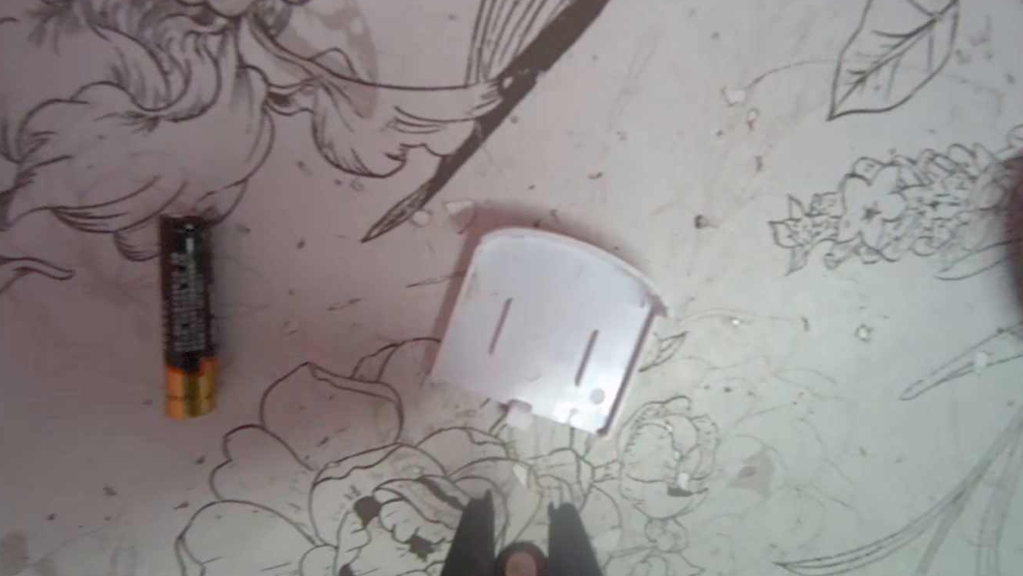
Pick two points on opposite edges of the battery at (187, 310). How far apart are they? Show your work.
True size ≈ 4.2 cm
Edge pixels: (183, 216), (192, 417)
Apparent size = √((192 - 183)² + (417 - 216)²) = 201 px
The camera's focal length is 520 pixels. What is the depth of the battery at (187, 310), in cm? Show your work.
Distance = focal length × true size / apparent size = 520 × 4.2 / 201 = 10.9 cm
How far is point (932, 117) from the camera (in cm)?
13.3
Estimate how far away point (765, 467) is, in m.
0.144
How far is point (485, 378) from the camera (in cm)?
13.0
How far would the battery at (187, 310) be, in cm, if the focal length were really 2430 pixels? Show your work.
Distance = focal length × true size / apparent size = 2430 × 4.2 / 201 = 50.8 cm
